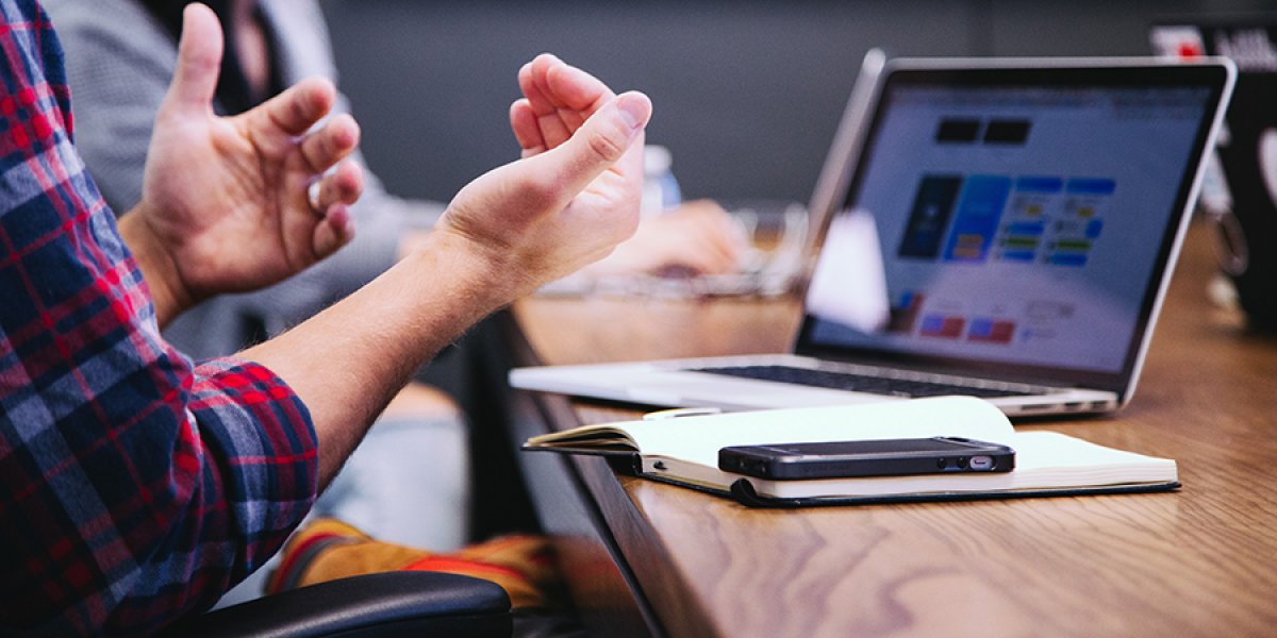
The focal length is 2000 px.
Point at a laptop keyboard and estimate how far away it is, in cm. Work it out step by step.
Location: (860, 383)
Opposite edges: (691, 370), (1033, 393)
Size in pixels = √((1033 - 691)² + (393 - 370)²) = 343 px
True size ≈ 17.7 cm
Distance from the camera = focal length · true size / size in pixels = 2000 · 17.7 / 343 = 103.2 cm
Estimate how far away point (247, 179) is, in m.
1.133
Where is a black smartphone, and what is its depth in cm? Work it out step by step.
Location: (867, 457)
Opposite edges: (719, 462), (1013, 454)
Size in pixels = √((1013 - 719)² + (462 - 454)²) = 294 px
True size ≈ 11.3 cm
Distance from the camera = focal length · true size / size in pixels = 2000 · 11.3 / 294 = 76.9 cm
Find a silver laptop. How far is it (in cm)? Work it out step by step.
Location: (975, 242)
Opposite edges: (515, 385), (1230, 89)
Size in pixels = √((1230 - 515)² + (385 - 89)²) = 774 px
True size ≈ 41.4 cm
Distance from the camera = focal length · true size / size in pixels = 2000 · 41.4 / 774 = 107.0 cm
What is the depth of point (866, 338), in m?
1.130
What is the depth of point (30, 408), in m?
0.746
